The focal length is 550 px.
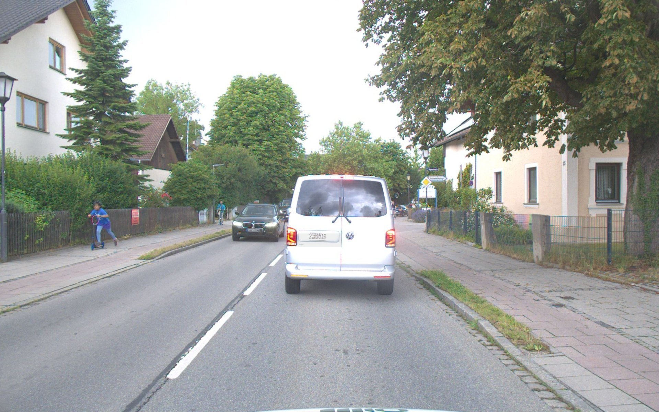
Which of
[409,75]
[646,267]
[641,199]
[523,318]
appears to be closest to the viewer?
[523,318]

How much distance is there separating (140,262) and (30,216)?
3210 mm

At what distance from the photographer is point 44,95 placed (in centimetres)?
2390

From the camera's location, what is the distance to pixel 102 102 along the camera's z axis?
23.7 meters

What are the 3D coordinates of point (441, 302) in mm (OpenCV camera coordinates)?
(1689, 1505, 8757)

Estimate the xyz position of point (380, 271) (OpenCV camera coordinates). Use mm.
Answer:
(718, 1036, 8706)

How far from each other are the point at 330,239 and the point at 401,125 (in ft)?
20.8

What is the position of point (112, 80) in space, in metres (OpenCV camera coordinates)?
(-9.28, -4.83, 23.06)

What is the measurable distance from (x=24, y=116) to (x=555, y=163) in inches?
823

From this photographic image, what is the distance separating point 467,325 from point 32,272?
937 centimetres

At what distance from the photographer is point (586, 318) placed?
22.7 feet

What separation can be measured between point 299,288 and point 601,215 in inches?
569

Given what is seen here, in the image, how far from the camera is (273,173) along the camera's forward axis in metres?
56.6

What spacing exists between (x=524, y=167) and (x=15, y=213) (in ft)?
60.1

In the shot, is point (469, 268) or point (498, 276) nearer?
point (498, 276)

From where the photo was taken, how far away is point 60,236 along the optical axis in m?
16.0

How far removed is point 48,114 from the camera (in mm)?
24436

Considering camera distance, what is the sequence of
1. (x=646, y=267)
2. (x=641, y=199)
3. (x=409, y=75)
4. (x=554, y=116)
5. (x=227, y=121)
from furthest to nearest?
(x=227, y=121), (x=554, y=116), (x=409, y=75), (x=641, y=199), (x=646, y=267)

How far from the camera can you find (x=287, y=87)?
6126cm

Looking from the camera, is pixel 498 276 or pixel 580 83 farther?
pixel 580 83

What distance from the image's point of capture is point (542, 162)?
2133cm

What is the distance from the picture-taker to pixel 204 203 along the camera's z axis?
108 ft

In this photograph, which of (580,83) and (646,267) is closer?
(646,267)
